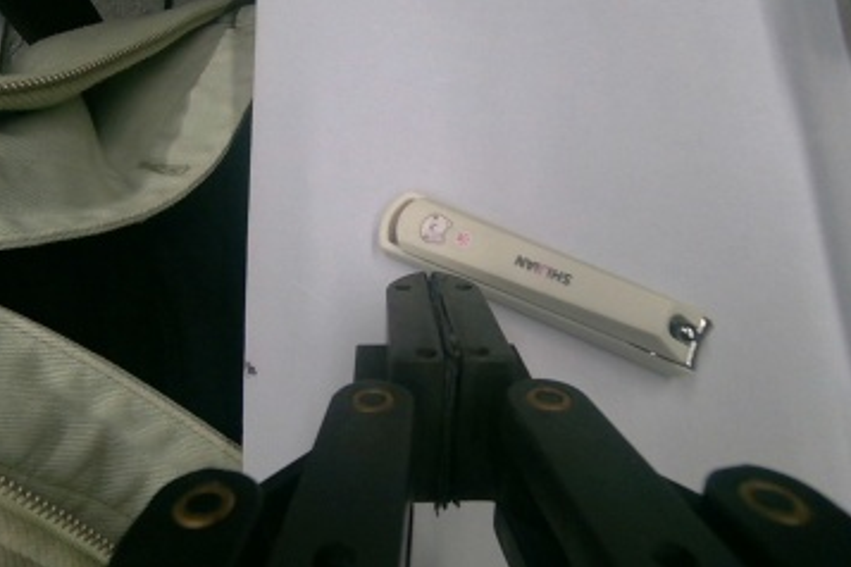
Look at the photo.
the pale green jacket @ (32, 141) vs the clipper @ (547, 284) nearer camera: The clipper
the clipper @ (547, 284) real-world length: 7.0 cm
